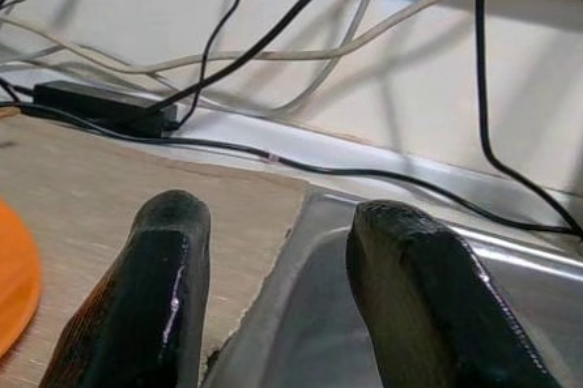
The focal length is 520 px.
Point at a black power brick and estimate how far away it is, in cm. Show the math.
Pixel: (119, 111)
Endpoints: (32, 92), (173, 124)
Apparent span = sqrt((173 - 32)^2 + (124 - 92)^2) = 145 px
Actual span: about 14.4 cm
Distance from the camera = focal length * actual span / apparent span = 520 * 14.4 / 145 = 51.6 cm
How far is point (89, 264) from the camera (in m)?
0.245
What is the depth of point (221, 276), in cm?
26.0
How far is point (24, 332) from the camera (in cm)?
18.6
